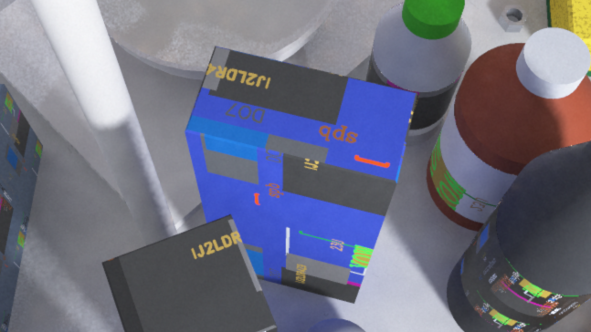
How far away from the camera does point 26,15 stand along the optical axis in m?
0.53

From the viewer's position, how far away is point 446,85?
1.439ft

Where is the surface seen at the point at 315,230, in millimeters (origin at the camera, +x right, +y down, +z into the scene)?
(9, 29, 365)

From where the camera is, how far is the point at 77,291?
46.0cm

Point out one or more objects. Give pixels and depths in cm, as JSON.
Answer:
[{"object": "box", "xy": [299, 166], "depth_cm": 30.5}, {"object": "bottle", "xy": [575, 219], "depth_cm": 30.6}]

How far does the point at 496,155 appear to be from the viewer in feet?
1.29

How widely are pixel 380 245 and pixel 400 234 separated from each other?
14 mm

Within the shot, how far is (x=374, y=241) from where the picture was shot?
357 mm

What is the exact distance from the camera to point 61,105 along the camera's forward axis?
500 mm

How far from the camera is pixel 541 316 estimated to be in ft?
1.25

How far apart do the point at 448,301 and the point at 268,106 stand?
20.8 cm

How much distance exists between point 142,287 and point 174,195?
217mm

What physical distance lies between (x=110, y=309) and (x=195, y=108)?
0.639ft

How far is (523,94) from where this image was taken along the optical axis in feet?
1.23

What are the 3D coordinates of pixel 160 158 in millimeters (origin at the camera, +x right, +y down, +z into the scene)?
(-83, -5, 487)
